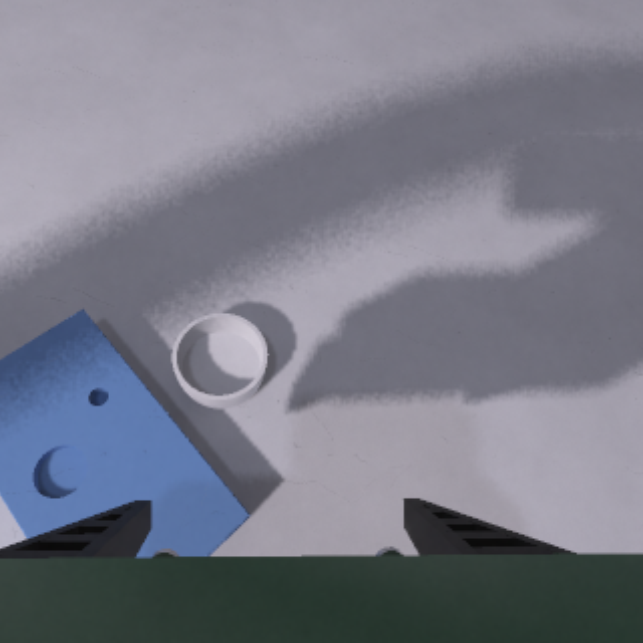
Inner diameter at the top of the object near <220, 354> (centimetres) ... 3.6
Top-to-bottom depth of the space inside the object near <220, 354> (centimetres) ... 1.3
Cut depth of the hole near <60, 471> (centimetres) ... 0.4
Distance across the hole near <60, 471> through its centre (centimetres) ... 1.8
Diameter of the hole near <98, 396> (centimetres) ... 0.7
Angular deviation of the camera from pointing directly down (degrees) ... 30
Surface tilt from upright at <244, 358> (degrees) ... 89
